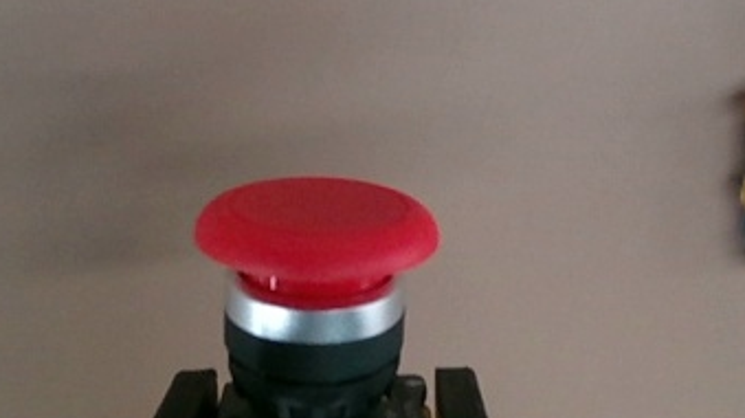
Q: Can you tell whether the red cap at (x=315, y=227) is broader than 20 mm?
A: yes
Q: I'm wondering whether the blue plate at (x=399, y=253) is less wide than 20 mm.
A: I can't answer that: there isn't a blue plate in the photo.
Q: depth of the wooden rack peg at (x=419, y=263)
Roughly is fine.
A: I'd need a view that shows the wooden rack peg, and this one doesn't.
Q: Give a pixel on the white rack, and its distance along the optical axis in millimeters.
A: I don't see the white rack anywhere in the frame.
